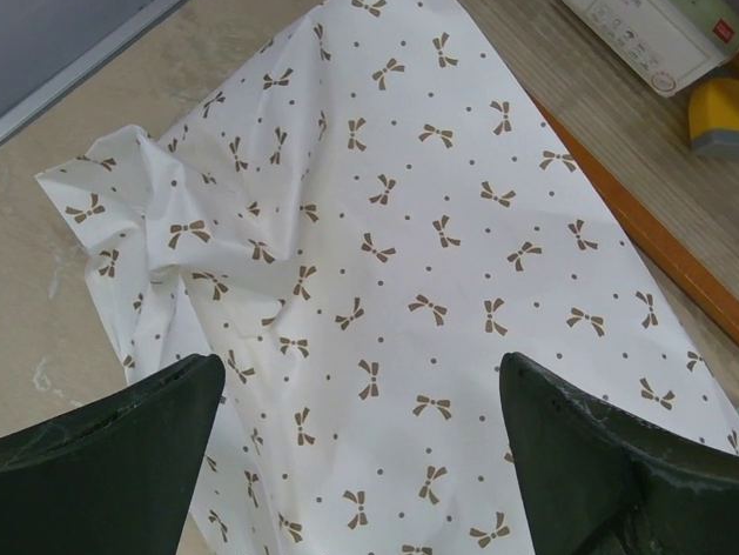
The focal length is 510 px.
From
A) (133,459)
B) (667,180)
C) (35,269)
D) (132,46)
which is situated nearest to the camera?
(133,459)

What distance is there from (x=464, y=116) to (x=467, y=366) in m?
0.126

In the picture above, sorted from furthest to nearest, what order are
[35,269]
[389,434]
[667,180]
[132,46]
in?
[667,180] > [132,46] > [35,269] > [389,434]

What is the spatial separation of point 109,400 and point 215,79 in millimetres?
263

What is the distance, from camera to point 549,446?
4.15 inches

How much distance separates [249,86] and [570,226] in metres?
0.174

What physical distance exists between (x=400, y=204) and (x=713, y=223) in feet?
0.876

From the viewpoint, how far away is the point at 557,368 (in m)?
0.231

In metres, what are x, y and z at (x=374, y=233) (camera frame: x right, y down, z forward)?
(0.002, -0.021, 0.248)

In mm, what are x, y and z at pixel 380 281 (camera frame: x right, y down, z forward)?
(5, 2, 242)

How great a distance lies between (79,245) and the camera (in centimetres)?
28.7

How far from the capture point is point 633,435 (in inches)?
3.29

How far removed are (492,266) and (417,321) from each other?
45 millimetres

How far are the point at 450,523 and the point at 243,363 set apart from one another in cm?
12.1

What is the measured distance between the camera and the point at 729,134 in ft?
1.113

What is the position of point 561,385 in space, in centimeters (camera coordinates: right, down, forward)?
(4.3, 2.4, 11.1)

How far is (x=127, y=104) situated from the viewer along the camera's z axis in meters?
0.305

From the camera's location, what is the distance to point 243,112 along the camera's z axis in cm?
25.4

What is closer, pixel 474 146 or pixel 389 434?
pixel 389 434

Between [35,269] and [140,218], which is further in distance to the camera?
[35,269]

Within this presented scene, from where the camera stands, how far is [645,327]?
236mm

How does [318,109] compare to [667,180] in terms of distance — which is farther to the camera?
[667,180]

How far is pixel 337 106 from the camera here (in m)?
0.265
